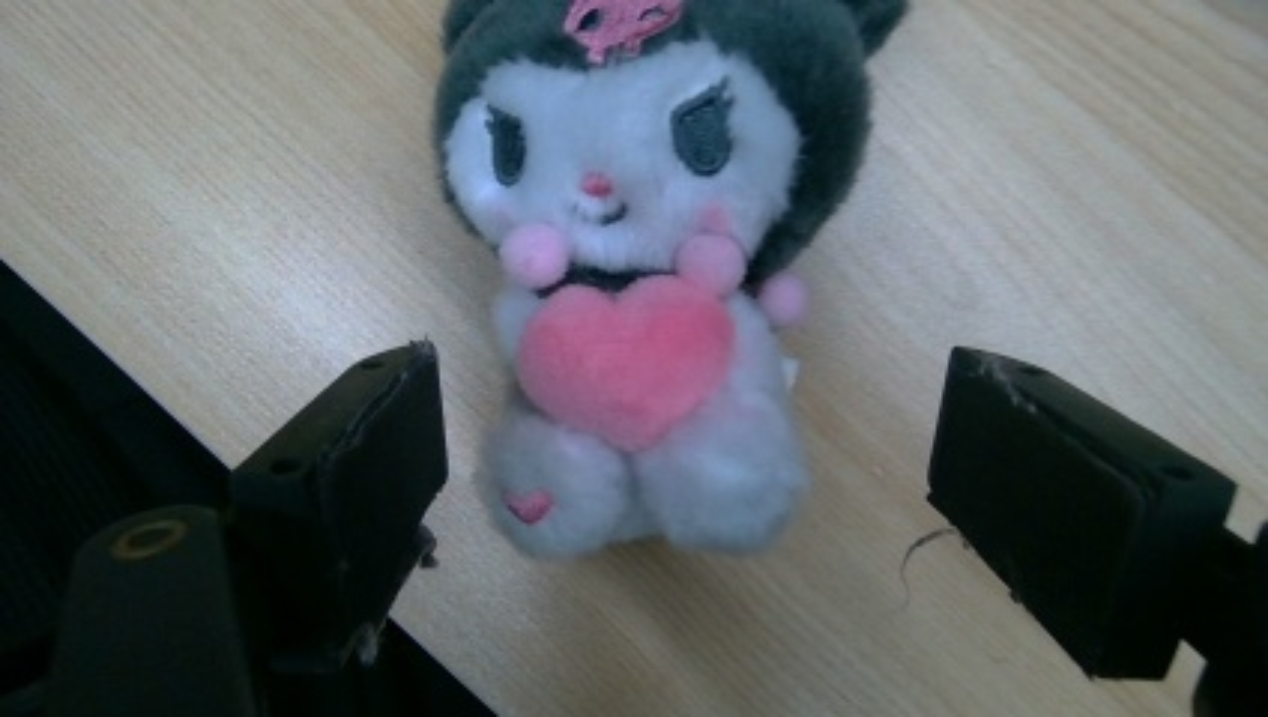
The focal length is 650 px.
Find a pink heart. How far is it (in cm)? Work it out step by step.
Pixel: (623, 359)
Opposite edges: (535, 315), (711, 389)
Size in pixels = sqrt((711 - 535)**2 + (389 - 315)**2) = 191 px
Physical size ~ 2.9 cm
Distance from the camera = focal length * physical size / size in pixels = 650 * 2.9 / 191 = 9.9 cm
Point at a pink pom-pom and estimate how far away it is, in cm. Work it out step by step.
Pixel: (533, 246)
Opposite edges: (500, 256), (566, 256)
Size in pixels = 566 - 500 = 66 px
Physical size ~ 1.1 cm
Distance from the camera = focal length * physical size / size in pixels = 650 * 1.1 / 66 = 10.8 cm
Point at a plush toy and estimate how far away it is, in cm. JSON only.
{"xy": [653, 120], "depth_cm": 9.5}
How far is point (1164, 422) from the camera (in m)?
0.140
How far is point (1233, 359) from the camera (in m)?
0.140
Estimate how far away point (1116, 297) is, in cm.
14.1
